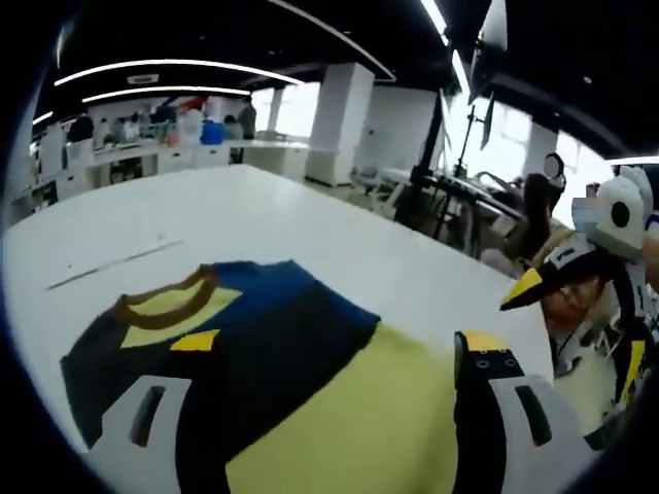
1. Which is the more distant of the surface at (417, 272) and the surface at (371, 147)?
the surface at (371, 147)
2. What's the camera's distance to the surface at (337, 169)?
4037 mm
3. Can you tell how far the surface at (387, 336) is from the camera?
209 mm
4. The surface at (484, 155) is how far from the camera?
3271 mm
5. Quick sanity check: the surface at (263, 375) more than 200 mm out from the camera? (yes/no)
no
6. How far off is the surface at (238, 285) from whoever took this picture?
229 mm
7. Kindly provide the distance between the surface at (337, 169) and the surface at (387, 336).
4109 mm
